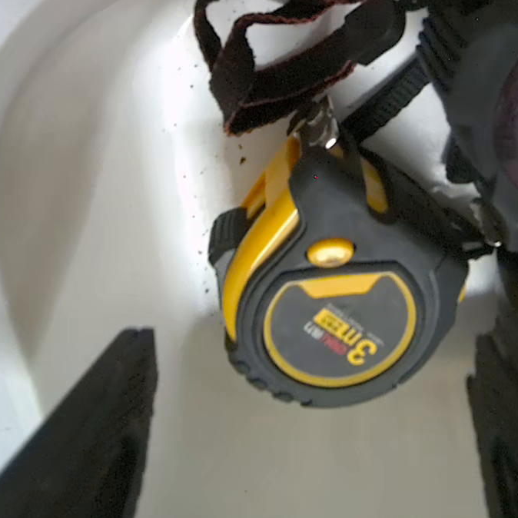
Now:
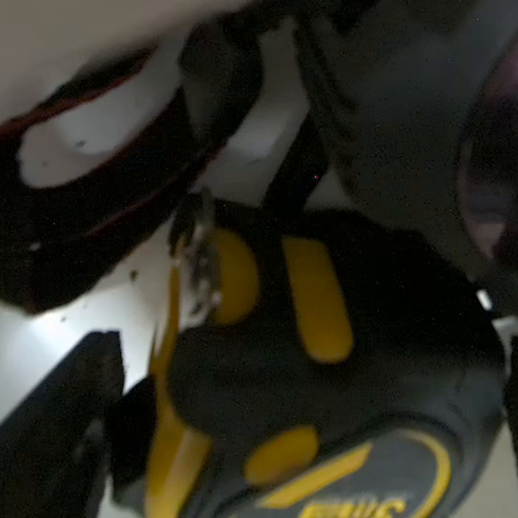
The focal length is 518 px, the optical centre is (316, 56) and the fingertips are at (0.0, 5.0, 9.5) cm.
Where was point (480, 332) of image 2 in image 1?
[456, 245]
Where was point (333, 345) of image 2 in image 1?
[377, 202]
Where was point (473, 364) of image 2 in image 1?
[449, 260]
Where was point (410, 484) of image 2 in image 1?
[385, 334]
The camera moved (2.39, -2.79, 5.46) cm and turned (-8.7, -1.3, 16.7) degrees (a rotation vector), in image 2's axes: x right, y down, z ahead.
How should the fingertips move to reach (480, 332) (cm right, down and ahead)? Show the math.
Same point in image 1: (456, 245)
Lens distortion: small
Corrected for the turn = (456, 245) rotated by (8.7, 1.3, -16.7) degrees = (499, 114)
Disparity in y = 114 − 332 = -218 px
Pixels from centre = 114 − 56 = 58 px
Depth = (focal length × move down − pixels from centre × move ahead) ÷ disparity = (518 × (-2.79) − 58 × 5.46) ÷ (-218) = (-1445.22 − 316.68) ÷ (-218) = -1761.9 ÷ (-218) = 8.1 cm
Right of the camera ≈ 2.6 cm
Down from the camera ≈ 4.1 cm
From the fingertips = (right, down, depth) − fingertips = (2.6, 4.1, 8.1) − (0.0, 5.0, 9.5) = (2.6, -0.9, -1.4) cm
Is that point where the fingertips would close? maybe
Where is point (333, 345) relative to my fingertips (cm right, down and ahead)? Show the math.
Same point in image 1: (377, 202)
Lens distortion: small
Corrected for the turn = (377, 202) rotated by (8.7, 1.3, -16.7) degrees = (414, 97)
Disparity in y = 97 − 345 = -248 px
Pixels from centre = 97 − 56 = 41 px
Depth = (focal length × move down − pixels from centre × move ahead) ÷ disparity = (518 × (-2.79) − 41 × 5.46) ÷ (-248) = (-1445.22 − 223.86) ÷ (-248) = -1669.08 ÷ (-248) = 6.7 cm
Right of the camera ≈ 0.2 cm
Down from the camera ≈ 3.5 cm
From the fingertips = (right, down, depth) − fingertips = (0.2, 3.5, 6.7) − (0.0, 5.0, 9.5) = (0.2, -1.5, -2.8) cm
Is that point where the fingertips would close? no
